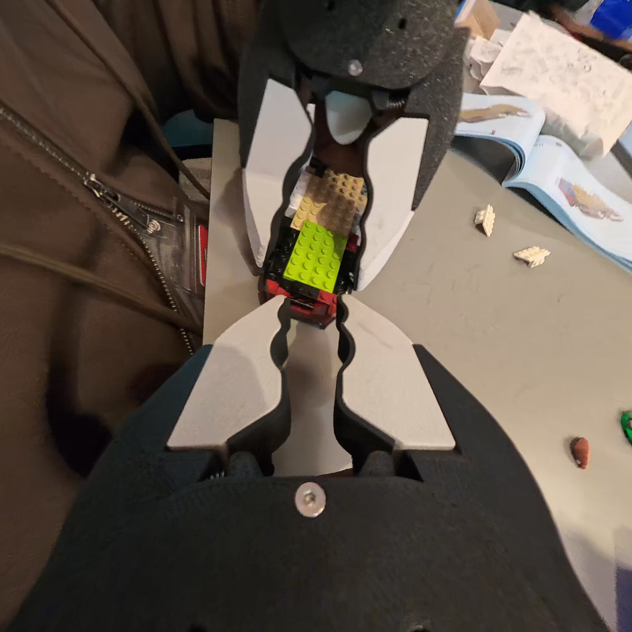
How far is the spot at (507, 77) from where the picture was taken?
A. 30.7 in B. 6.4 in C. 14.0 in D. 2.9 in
C
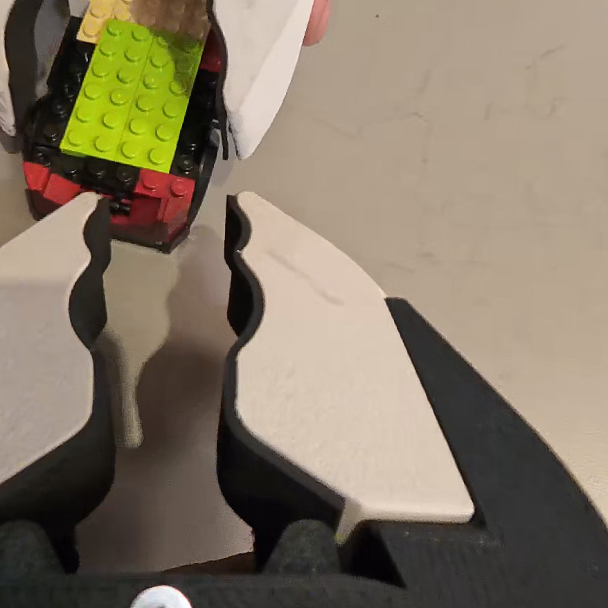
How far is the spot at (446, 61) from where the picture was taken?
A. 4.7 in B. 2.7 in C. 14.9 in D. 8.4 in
D
